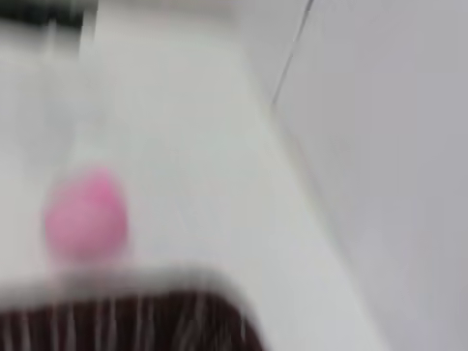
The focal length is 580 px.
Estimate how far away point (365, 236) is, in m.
0.545
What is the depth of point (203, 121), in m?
0.670
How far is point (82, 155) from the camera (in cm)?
56.7
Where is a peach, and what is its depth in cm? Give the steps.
Pixel: (87, 217)
Edge pixels: (43, 219), (127, 212)
Apparent size = √((127 − 43)² + (219 − 212)²) = 84 px
Real size ≈ 6.8 cm
Distance from the camera = focal length × real size ÷ apparent size = 580 × 6.8 ÷ 84 = 47.0 cm
